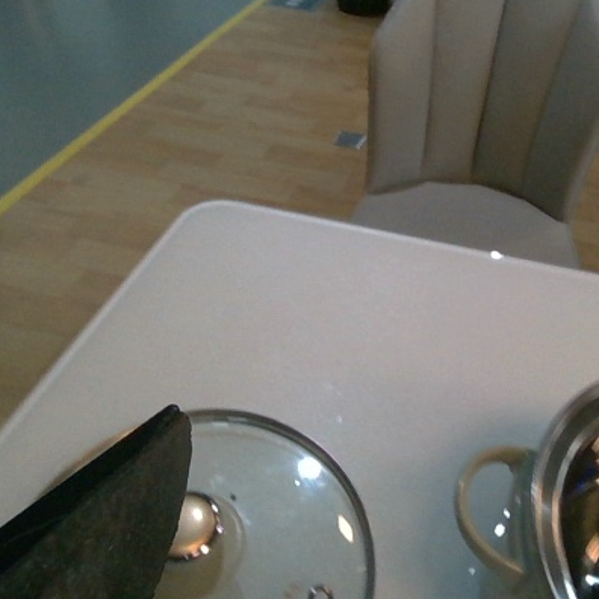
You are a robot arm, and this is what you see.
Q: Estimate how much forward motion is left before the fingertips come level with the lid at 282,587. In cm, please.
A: 15.7 cm or so.
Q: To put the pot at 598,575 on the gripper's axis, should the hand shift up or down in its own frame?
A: It's down.
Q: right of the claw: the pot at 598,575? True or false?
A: true
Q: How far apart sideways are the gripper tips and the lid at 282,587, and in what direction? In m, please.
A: About 0.069 m left.
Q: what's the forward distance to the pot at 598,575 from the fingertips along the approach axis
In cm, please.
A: 15.9 cm ahead.
